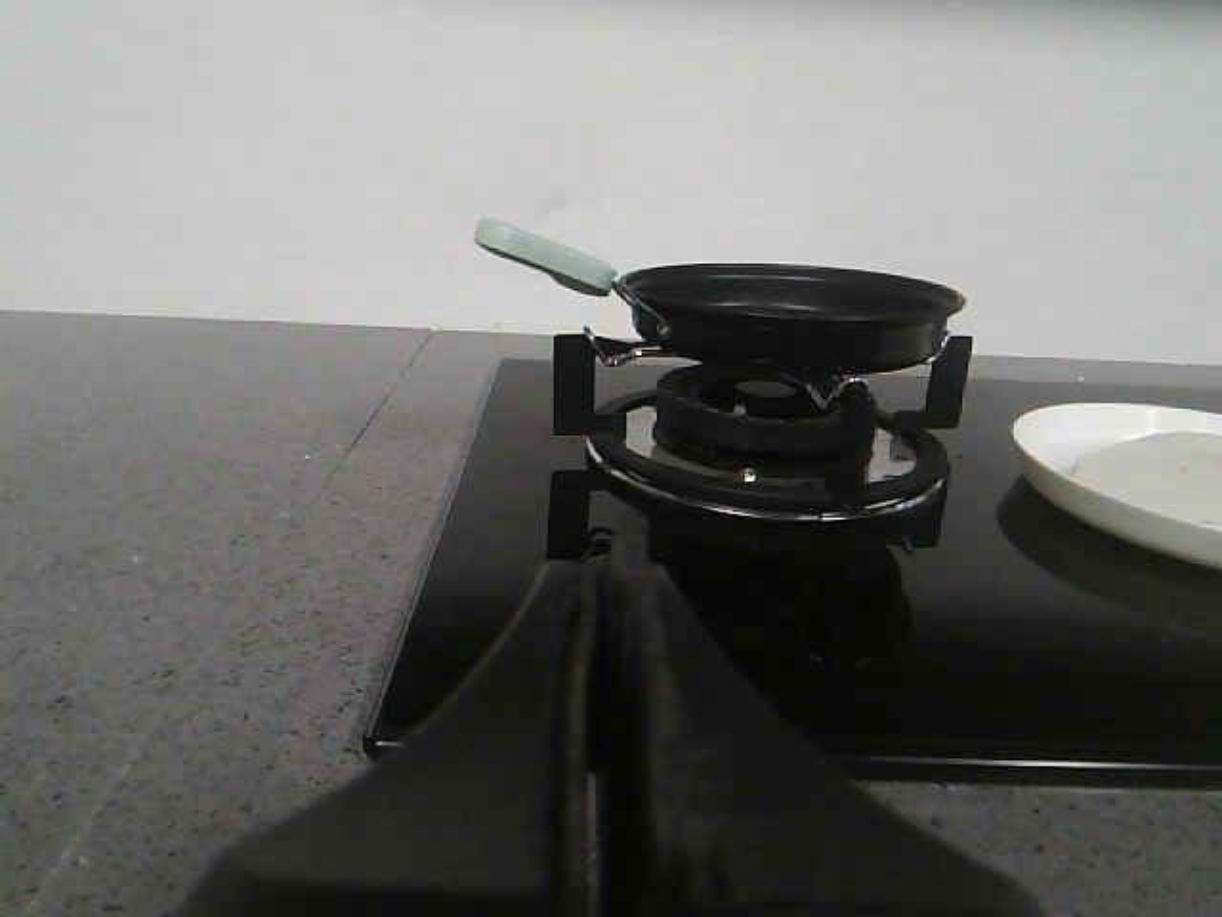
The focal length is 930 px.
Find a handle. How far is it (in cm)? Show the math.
Location: (575, 268)
Edges: (477, 233), (613, 283)
Apparent size = sqrt((613 - 477)**2 + (283 - 233)**2) = 145 px
Physical size ~ 5.8 cm
Distance from the camera = focal length * physical size / apparent size = 930 * 5.8 / 145 = 37.2 cm
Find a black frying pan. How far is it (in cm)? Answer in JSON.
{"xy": [749, 329], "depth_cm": 36.7}
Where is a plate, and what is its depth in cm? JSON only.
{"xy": [1058, 434], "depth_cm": 47.8}
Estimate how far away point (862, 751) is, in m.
0.26
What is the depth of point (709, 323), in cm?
37.4
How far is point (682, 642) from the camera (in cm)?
9.3
